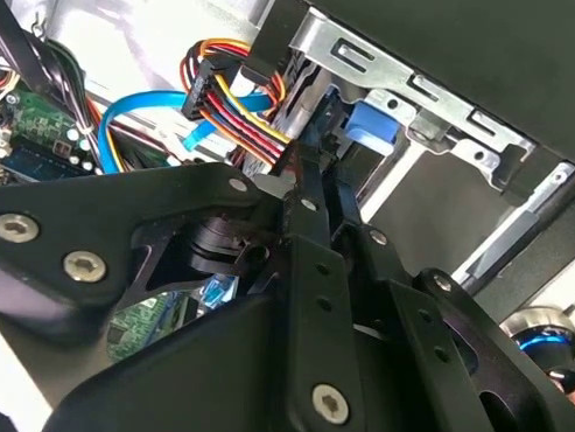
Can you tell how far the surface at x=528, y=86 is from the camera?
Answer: It's roughly 12.8 cm from the lens.
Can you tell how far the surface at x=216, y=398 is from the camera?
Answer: It's roughly 6.4 cm from the lens.
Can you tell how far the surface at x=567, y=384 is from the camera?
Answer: It's roughly 38.9 cm from the lens.
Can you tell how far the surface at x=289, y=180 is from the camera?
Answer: It's roughly 13.4 cm from the lens.
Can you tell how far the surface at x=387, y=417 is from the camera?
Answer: It's roughly 7.5 cm from the lens.
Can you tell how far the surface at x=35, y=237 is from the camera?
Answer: It's roughly 6.9 cm from the lens.
